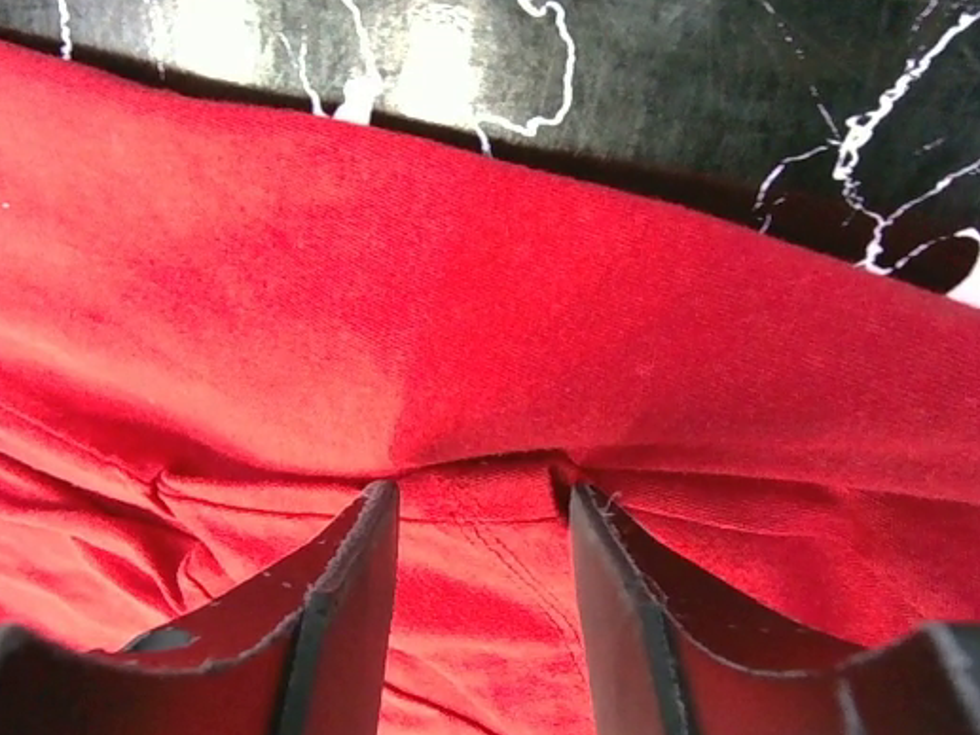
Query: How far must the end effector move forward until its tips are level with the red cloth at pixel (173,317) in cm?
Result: 4.3
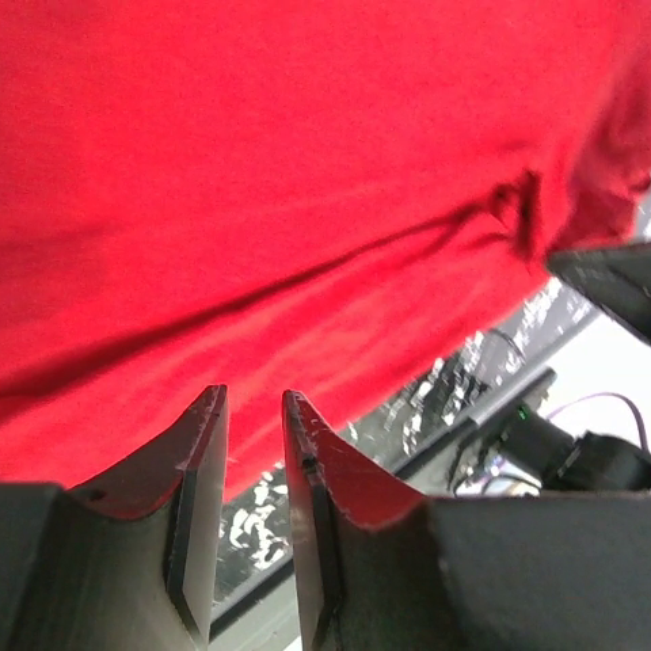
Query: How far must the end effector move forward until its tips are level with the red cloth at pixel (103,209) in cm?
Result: 4.6
